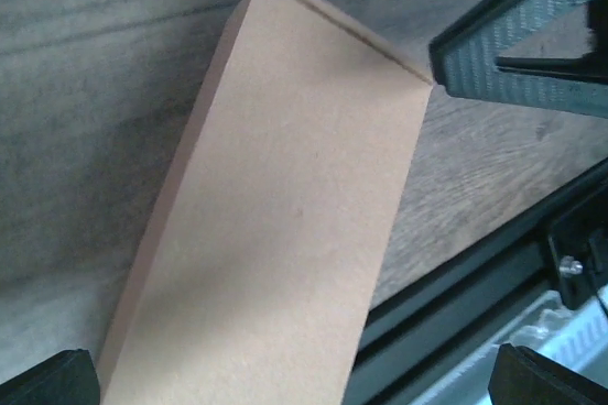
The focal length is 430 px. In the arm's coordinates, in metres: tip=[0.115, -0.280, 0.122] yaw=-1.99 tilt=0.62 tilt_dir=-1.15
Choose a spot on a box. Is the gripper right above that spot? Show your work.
Box: pixel (225, 365)
Going straight down, the gripper lands at: (216, 316)
Gap right in the image ≈ 0.003 m
Gap up in the image ≈ -0.018 m
Image right, in the arm's axes = (cos(yaw), sin(yaw)) = (cos(-1.99), sin(-1.99)) = (-0.407, -0.913)
Image up, in the arm's axes = (-sin(yaw), cos(yaw)) = (0.913, -0.407)
Move = gap right × image right + gap up × image up = 0.003 × (-0.407, -0.913) + (-0.018) × (0.913, -0.407) = (-0.018, 0.005) m
Goal = tip + move = (0.115, -0.280) + (-0.018, 0.005) = (0.097, -0.275) m
Length of the move = √((-0.018)² + 0.005²) = 0.019 m
Lined up (within 0.02 m)? 0.019 < 0.02, so yes
